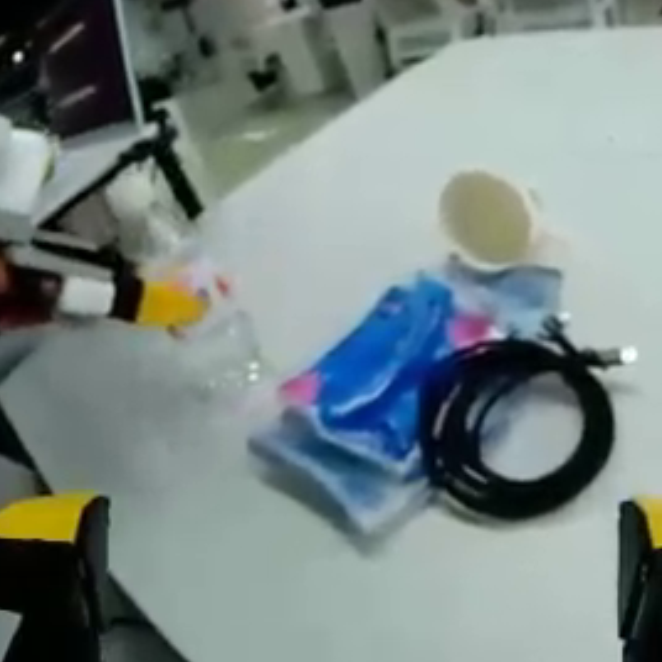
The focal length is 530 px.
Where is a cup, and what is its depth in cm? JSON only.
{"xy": [492, 226], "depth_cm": 36.0}
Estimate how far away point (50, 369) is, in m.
0.515
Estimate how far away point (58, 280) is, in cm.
26.8
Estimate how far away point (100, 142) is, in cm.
69.9
